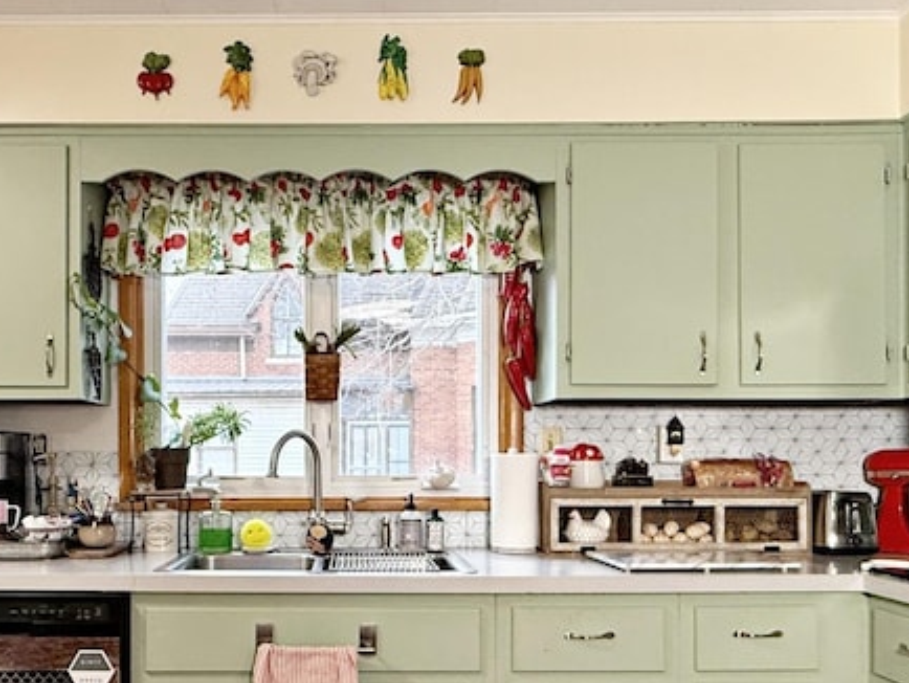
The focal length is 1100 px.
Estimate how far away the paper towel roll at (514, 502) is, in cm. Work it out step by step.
Opposite edges: (514, 450), (514, 553)
Real size ≈ 31.9 cm
Apparent size = 553 − 450 = 103 px
Distance from the camera = focal length × real size ÷ apparent size = 1100 × 31.9 ÷ 103 = 340.7 cm
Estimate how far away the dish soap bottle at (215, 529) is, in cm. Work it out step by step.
Opposite edges: (216, 495), (215, 555)
Real size ≈ 18.4 cm
Apparent size = √((216 − 215)² + (555 − 495)²) = 60 px
Distance from the camera = focal length × real size ÷ apparent size = 1100 × 18.4 ÷ 60 = 337.3 cm
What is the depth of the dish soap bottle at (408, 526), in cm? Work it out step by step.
Opposite edges: (410, 493), (412, 552)
Real size ≈ 18.4 cm
Apparent size = √((412 − 410)² + (552 − 493)²) = 59 px
Distance from the camera = focal length × real size ÷ apparent size = 1100 × 18.4 ÷ 59 = 343.1 cm
